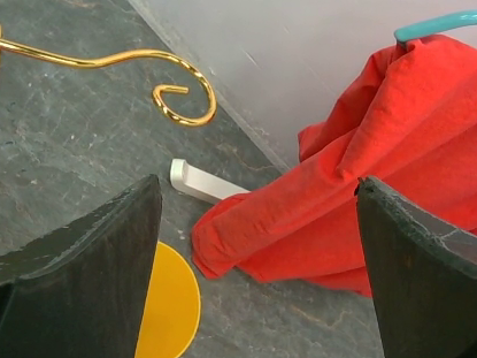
Suppose the photo fades out column by column, beginning on the right. Is the red cloth located at (438, 119) gone before the middle of the picture?
[A] no
[B] yes
Answer: B
To slip past the red cloth located at (438, 119) without contact, should the gripper travel along the left or right part of the frame?
[A] left
[B] right
Answer: A
